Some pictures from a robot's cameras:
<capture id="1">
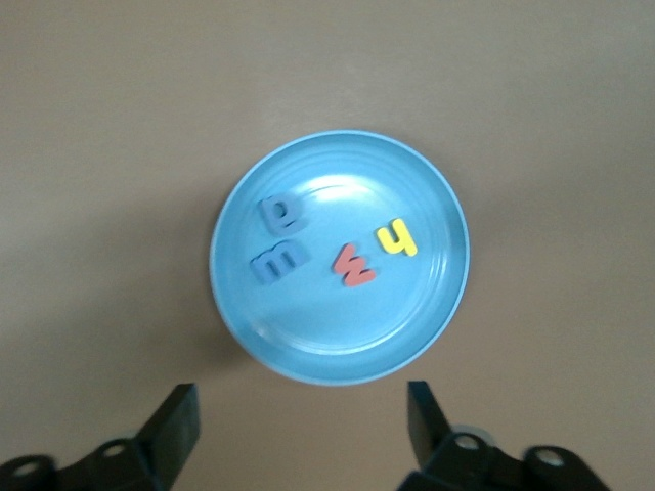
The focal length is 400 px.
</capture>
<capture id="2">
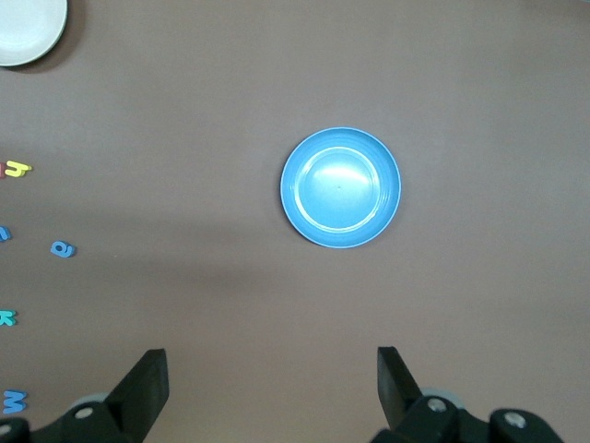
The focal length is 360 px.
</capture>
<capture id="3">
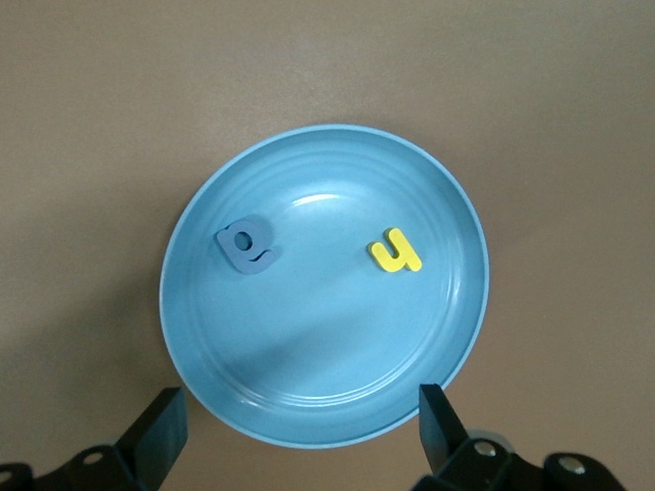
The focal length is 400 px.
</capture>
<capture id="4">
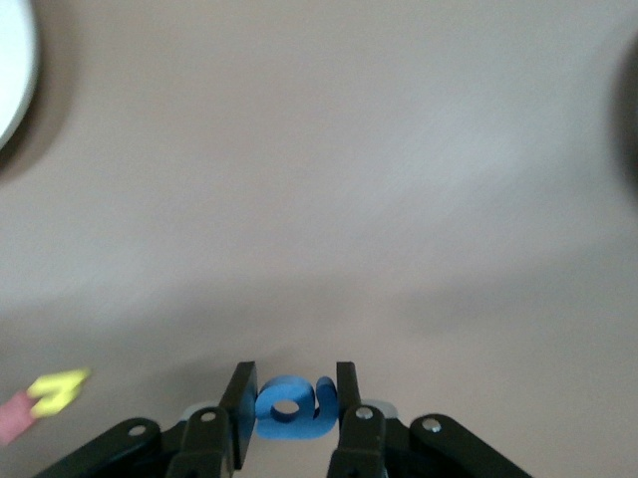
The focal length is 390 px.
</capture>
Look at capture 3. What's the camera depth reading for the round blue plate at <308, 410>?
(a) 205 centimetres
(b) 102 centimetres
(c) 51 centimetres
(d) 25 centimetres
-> (d) 25 centimetres
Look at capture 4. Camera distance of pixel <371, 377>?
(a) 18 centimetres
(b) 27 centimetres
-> (b) 27 centimetres
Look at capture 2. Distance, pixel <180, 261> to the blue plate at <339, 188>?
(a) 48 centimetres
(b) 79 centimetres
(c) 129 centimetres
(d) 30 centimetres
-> (d) 30 centimetres
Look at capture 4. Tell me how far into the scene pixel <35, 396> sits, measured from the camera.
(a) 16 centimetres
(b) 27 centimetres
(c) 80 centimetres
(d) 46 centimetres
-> (b) 27 centimetres
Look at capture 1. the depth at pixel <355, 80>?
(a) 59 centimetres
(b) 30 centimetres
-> (b) 30 centimetres
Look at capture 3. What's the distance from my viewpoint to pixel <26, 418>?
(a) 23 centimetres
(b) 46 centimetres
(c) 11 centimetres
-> (a) 23 centimetres
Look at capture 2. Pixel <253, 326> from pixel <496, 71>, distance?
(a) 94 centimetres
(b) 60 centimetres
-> (b) 60 centimetres
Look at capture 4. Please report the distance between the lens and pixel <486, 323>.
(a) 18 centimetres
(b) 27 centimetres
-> (b) 27 centimetres
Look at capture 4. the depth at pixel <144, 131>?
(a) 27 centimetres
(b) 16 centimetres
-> (a) 27 centimetres
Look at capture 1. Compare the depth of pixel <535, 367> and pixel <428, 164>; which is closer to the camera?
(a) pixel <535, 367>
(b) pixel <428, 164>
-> (b) pixel <428, 164>
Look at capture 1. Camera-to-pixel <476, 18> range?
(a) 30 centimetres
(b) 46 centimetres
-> (a) 30 centimetres
